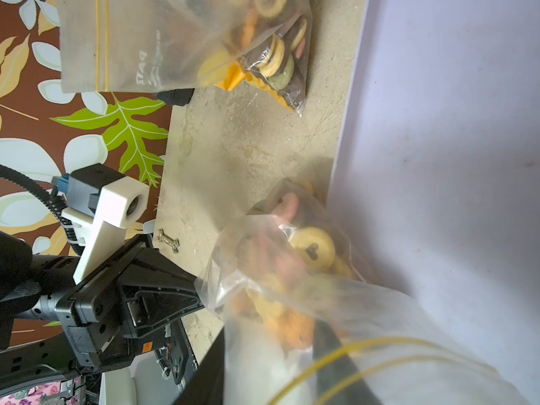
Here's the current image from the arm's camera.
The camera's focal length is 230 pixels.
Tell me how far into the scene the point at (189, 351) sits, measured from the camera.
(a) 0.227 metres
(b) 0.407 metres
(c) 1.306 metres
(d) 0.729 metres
(b)
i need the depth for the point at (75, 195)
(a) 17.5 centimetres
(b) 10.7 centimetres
(a)
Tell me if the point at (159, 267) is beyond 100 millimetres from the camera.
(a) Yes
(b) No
(a)
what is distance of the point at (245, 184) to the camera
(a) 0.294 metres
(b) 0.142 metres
(a)
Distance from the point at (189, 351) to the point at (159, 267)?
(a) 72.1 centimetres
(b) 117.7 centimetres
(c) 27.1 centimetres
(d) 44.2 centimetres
(c)
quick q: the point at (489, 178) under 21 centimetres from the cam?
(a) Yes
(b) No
(a)
